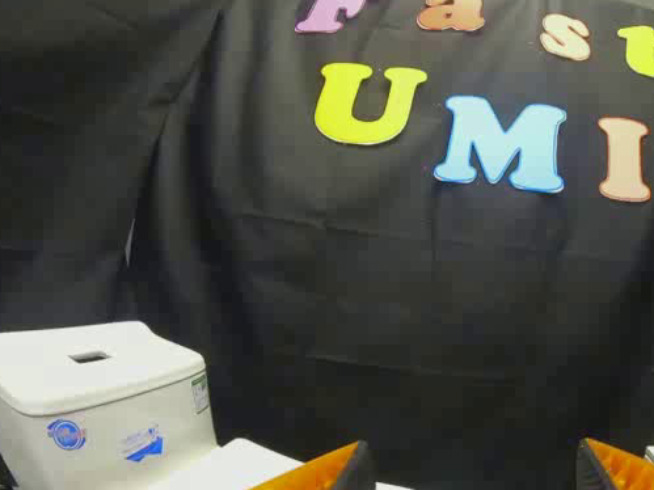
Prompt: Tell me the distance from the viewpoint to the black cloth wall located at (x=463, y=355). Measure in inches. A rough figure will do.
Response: 42 inches

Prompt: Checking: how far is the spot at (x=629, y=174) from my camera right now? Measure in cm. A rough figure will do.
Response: 98 centimeters

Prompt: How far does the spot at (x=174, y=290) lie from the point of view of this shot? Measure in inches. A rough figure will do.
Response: 49 inches

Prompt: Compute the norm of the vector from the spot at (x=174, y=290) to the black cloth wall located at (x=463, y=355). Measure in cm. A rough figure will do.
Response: 86 centimeters

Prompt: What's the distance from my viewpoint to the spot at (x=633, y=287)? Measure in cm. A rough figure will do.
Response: 95 centimeters

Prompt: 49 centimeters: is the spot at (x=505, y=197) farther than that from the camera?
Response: Yes

